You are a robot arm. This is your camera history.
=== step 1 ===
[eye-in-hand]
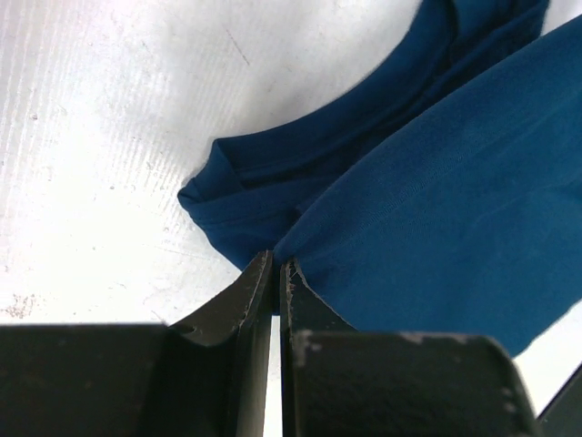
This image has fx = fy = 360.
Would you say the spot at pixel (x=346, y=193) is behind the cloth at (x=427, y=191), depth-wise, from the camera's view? No.
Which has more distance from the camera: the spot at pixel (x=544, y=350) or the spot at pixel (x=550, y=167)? The spot at pixel (x=544, y=350).
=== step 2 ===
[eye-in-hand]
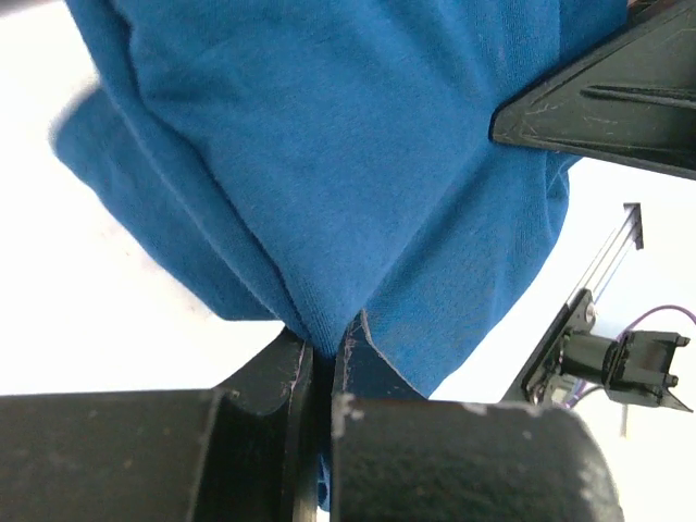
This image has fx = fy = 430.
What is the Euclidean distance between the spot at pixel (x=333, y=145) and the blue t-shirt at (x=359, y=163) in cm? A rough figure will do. Approx. 1 centimeter.
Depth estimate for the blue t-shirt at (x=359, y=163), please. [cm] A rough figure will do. Approx. 13 centimeters.
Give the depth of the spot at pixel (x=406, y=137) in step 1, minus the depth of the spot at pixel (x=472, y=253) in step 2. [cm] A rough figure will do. -2 centimeters.
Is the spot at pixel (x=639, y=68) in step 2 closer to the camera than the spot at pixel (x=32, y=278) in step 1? Yes.
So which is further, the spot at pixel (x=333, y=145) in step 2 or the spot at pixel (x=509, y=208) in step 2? The spot at pixel (x=509, y=208) in step 2.
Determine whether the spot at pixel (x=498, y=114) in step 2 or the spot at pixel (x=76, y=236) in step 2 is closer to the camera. The spot at pixel (x=498, y=114) in step 2.
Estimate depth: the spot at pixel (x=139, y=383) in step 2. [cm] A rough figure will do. Approx. 23 centimeters.
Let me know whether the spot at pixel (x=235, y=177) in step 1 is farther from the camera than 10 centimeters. Yes.
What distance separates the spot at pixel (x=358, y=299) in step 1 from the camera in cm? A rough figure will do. Approx. 21 centimeters.
